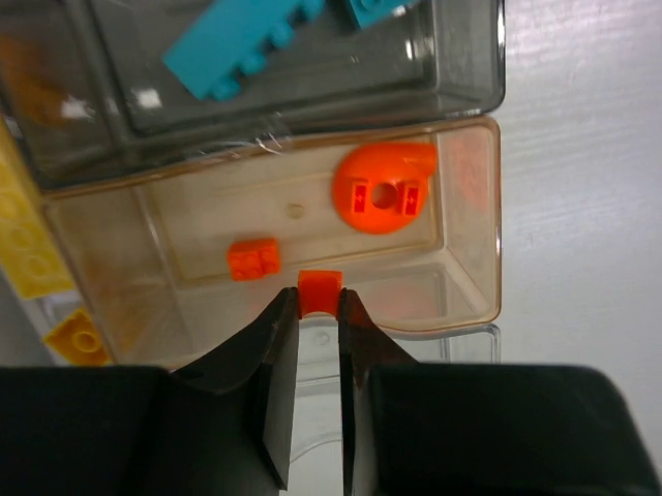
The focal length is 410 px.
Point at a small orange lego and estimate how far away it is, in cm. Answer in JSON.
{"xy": [253, 260], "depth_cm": 20.4}
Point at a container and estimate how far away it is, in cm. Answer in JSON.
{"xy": [146, 240], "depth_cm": 20.5}
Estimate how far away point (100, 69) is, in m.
0.178
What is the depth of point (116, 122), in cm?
18.6
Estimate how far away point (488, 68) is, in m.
0.129
